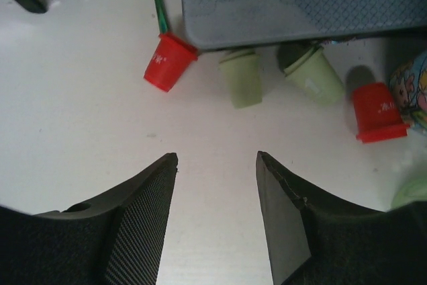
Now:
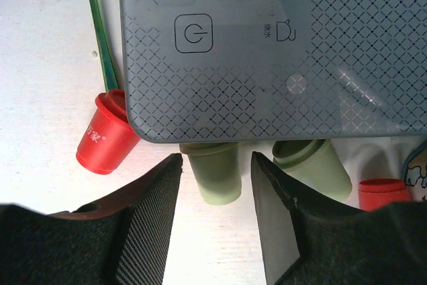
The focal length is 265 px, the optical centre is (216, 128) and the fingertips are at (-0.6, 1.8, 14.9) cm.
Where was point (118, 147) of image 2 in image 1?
[174, 67]
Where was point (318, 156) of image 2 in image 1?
[312, 60]
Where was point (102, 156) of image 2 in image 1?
[164, 74]
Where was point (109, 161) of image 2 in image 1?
[169, 80]
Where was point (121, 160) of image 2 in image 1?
[177, 79]
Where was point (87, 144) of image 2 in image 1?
[153, 66]
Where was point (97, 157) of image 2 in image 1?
[160, 75]
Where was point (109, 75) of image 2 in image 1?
[162, 25]
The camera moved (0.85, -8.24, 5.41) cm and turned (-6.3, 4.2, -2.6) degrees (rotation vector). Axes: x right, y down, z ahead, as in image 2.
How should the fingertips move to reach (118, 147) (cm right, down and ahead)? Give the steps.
In image 1: (174, 67)
Lens distortion: small
Corrected for the turn = (174, 67) rotated by (6.3, -4.2, 2.6) degrees = (156, 32)
Parallax in y = 32 - 147 = -115 px
Pixels from centre = 32 - 128 = -96 px
Depth = (focal length · move down - pixels from centre · move ahead) / parallax = (265 · (-8.24) - (-96) · 5.41) / (-115) = (-2183.6 - (-519.36)) / (-115) = -1664.24 / (-115) = 14.5 cm
Right of the camera = (x - centre x) · depth / focal length = (118 - 216) · 14.5 / 265 = -5.4 cm
Down from the camera = (y - centre y) · depth / focal length = (147 - 128) · 14.5 / 265 = 1.0 cm
Offset = (right, down, depth) - fingertips = (-5.4, 1.0, 14.5) - (-0.6, 1.8, 14.9) = (-4.8, -0.8, -0.4) cm
Is that point where the fingertips would close? maybe
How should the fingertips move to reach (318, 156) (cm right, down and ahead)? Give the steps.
In image 1: (312, 60)
Lens distortion: small
Corrected for the turn = (312, 60) rotated by (6.3, -4.2, 2.6) degrees = (297, 34)
Parallax in y = 34 - 156 = -122 px
Pixels from centre = 34 - 128 = -94 px
Depth = (focal length · move down - pixels from centre · move ahead) / parallax = (265 · (-8.24) - (-94) · 5.41) / (-122) = (-2183.6 - (-508.54)) / (-122) = -1675.06 / (-122) = 13.7 cm
Right of the camera = (x - centre x) · depth / focal length = (318 - 216) · 13.7 / 265 = 5.3 cm
Down from the camera = (y - centre y) · depth / focal length = (156 - 128) · 13.7 / 265 = 1.4 cm
Offset = (right, down, depth) - fingertips = (5.3, 1.4, 13.7) - (-0.6, 1.8, 14.9) = (5.9, -0.4, -1.2) cm
Is that point where the fingertips would close? no
